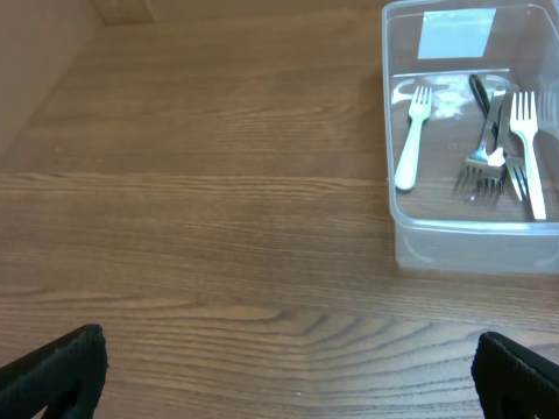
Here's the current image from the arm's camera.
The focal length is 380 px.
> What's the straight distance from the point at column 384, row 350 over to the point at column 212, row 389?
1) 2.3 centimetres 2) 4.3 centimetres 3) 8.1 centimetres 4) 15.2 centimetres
4)
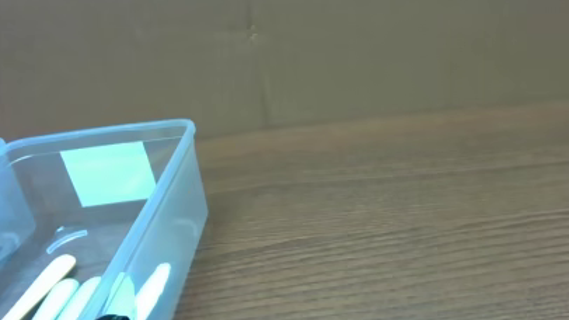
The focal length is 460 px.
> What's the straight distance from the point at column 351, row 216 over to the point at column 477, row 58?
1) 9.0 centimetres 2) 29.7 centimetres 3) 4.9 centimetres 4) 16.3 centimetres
2)
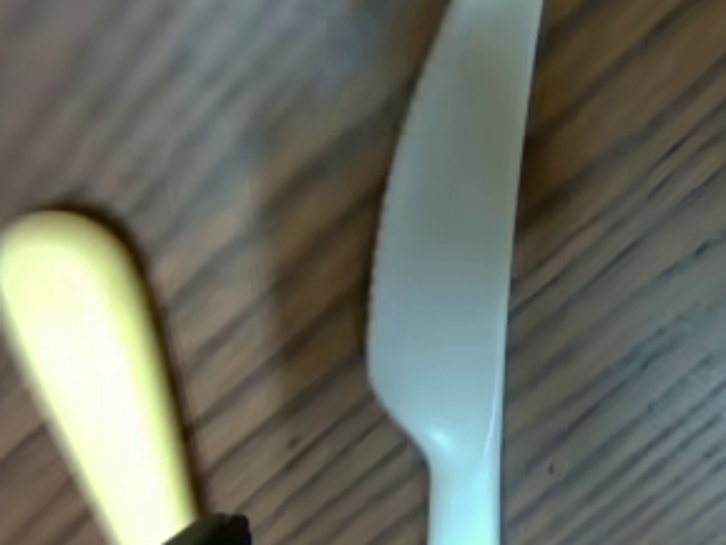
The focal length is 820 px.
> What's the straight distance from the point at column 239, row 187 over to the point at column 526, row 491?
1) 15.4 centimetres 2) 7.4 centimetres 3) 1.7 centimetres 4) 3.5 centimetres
2)
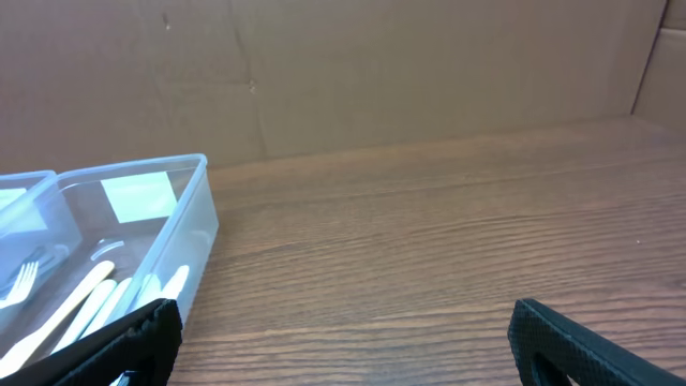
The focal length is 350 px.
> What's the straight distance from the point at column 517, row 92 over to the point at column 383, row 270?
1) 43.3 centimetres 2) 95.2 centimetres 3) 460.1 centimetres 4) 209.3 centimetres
1)
